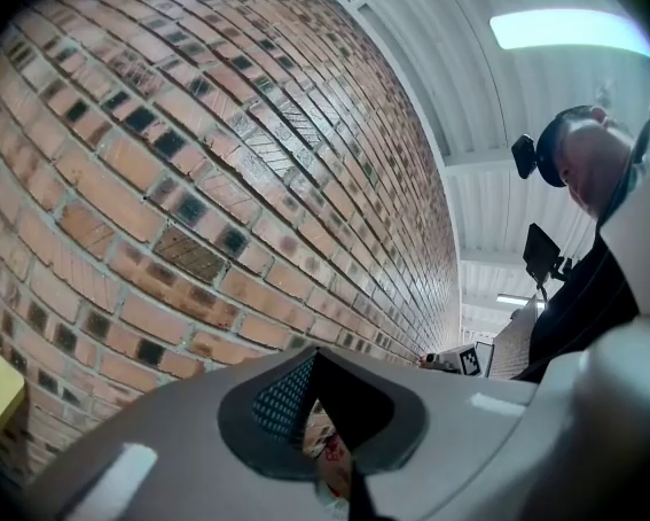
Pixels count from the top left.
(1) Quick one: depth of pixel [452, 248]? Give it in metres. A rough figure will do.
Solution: 1.63 metres
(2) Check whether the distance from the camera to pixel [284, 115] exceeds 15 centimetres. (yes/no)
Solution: Yes
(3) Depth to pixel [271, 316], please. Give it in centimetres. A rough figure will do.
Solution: 34 centimetres
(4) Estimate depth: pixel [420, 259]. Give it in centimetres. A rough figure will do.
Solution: 90 centimetres
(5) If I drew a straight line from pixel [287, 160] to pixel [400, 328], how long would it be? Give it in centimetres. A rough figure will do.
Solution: 87 centimetres
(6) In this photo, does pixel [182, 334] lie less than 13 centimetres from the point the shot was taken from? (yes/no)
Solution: No
